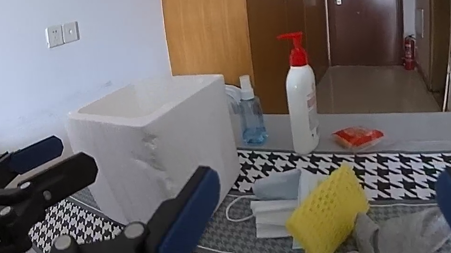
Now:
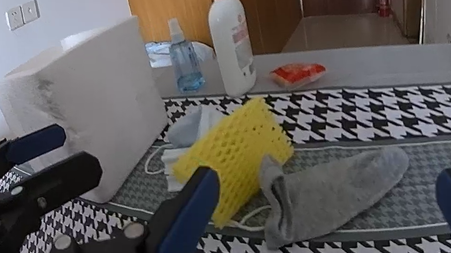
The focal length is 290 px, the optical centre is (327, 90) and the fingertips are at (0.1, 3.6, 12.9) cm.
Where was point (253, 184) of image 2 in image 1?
[344, 235]
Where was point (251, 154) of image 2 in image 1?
[344, 210]
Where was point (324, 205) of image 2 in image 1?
[400, 250]
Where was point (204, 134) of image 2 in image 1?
[305, 193]
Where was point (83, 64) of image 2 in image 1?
[183, 121]
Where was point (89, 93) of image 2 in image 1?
[185, 147]
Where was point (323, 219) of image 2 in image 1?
out of view
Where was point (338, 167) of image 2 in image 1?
[407, 221]
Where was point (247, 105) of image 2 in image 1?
[340, 170]
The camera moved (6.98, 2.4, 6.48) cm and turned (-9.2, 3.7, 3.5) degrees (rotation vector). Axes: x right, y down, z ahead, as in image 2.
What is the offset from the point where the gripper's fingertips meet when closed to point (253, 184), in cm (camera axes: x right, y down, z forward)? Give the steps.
In image 1: (344, 235)
Lens distortion: too large to triangulate
Depth ≈ 23.4 cm
Right of the camera ≈ -6.3 cm
Down from the camera ≈ 8.1 cm
From the fingertips = (right, down, depth) - fingertips = (-6.3, 8.1, 23.4) - (0.1, 3.6, 12.9) = (-6.4, 4.5, 10.5) cm
Between the fingers? no
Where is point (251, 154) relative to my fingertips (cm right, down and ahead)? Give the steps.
In image 1: (344, 210)
Lens distortion: too large to triangulate
Depth ≈ 23.8 cm
Right of the camera ≈ -6.5 cm
Down from the camera ≈ 5.5 cm
From the fingertips = (right, down, depth) - fingertips = (-6.5, 5.5, 23.8) - (0.1, 3.6, 12.9) = (-6.6, 1.9, 10.9) cm
Between the fingers? no
